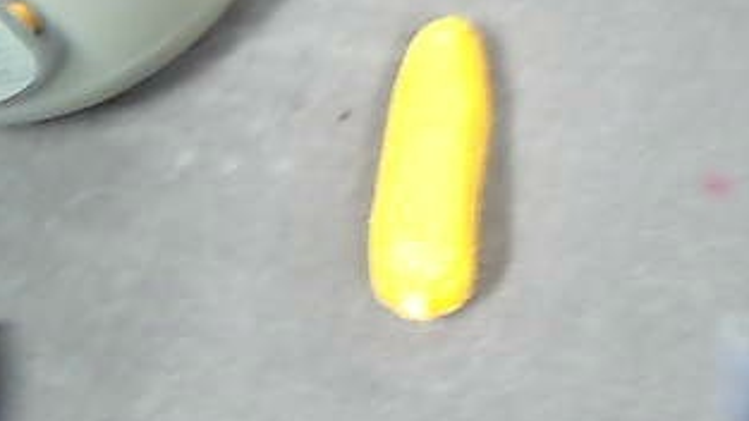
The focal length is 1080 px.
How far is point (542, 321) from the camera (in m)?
0.409
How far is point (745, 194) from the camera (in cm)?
41.5
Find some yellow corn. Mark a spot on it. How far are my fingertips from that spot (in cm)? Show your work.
Where the fingertips would meet: at (389, 350), depth ≈ 13.4 cm
Yellow corn: at (427, 211), depth ≈ 40.6 cm
Forward = object depth - fingertip depth = 40.6 - 13.4 = 27.2 cm
Right of the fingertips ≈ 1.4 cm
Down from the fingertips ≈ 0.0 cm
Straight-line distance = sqrt(forward^2 + right^2 + down^2) = sqrt(27.2^2 + 1.4^2 + 0.0^2) = 27.2 cm
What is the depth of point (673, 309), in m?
0.399
